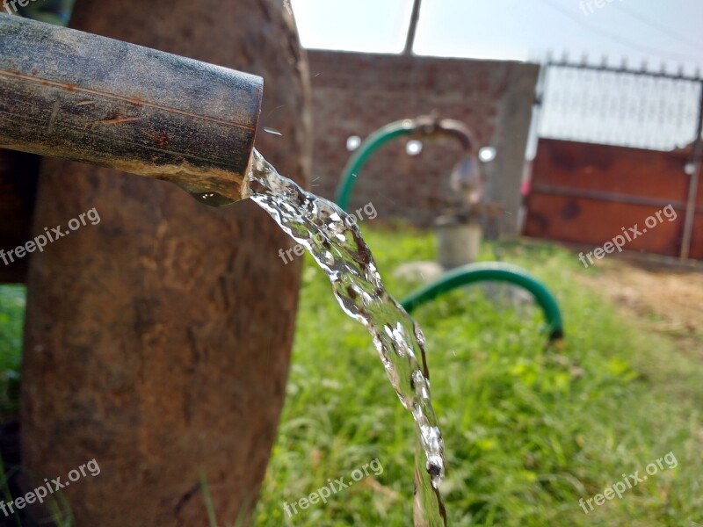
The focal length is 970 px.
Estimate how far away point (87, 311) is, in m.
2.599
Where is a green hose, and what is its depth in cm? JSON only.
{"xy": [492, 276], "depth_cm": 415.9}
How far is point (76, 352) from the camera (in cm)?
259.9
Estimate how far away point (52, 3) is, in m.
2.717
